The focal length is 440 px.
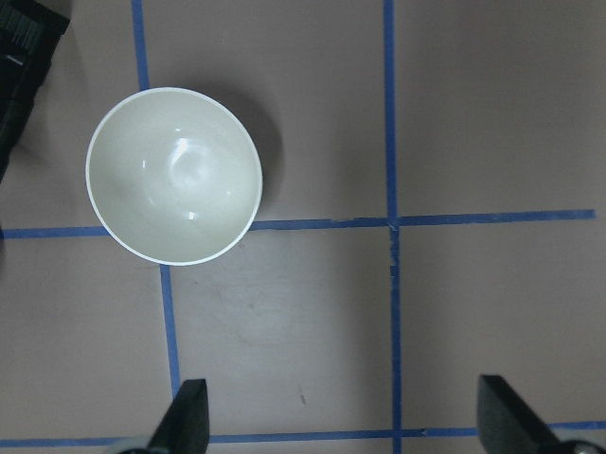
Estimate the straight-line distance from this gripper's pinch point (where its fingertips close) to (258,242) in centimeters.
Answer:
30.8

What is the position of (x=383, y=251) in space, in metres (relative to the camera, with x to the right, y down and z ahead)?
(0.081, 0.023, 0.458)

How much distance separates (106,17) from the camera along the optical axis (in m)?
0.419

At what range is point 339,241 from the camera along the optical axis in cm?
45.7

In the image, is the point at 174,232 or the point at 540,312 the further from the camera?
the point at 540,312

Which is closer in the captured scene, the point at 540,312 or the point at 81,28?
the point at 81,28

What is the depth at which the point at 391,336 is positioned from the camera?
47.5 centimetres

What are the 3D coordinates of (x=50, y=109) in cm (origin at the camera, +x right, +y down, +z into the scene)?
(-25.3, -11.9, 43.4)

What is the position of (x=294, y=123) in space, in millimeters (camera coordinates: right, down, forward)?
(-10, -105, 436)

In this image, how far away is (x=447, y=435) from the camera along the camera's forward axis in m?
0.495

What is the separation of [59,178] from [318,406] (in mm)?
367

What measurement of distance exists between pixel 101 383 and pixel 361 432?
294mm

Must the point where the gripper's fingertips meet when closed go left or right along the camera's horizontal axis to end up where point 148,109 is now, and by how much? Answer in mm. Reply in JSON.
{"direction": "left", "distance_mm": 150}

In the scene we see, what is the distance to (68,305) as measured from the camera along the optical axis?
470 millimetres

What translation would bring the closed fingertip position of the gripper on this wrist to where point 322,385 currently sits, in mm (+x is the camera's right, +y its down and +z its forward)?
(6, 116, 325)

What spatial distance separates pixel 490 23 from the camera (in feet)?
1.374

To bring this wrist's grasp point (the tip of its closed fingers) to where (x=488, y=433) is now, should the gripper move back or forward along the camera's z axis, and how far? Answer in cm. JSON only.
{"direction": "back", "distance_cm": 2.4}

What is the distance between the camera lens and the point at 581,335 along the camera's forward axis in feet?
1.554

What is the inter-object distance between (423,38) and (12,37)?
0.382 m

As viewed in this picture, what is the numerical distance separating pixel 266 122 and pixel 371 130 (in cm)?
10.5

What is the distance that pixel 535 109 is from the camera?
1.418 feet

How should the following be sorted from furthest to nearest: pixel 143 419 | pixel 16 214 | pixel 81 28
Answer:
pixel 143 419 > pixel 16 214 > pixel 81 28

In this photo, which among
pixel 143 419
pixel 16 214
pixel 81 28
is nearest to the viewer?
pixel 81 28

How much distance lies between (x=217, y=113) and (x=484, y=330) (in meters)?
0.354

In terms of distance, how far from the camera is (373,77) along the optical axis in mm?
428

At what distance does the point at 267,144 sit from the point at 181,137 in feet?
0.277
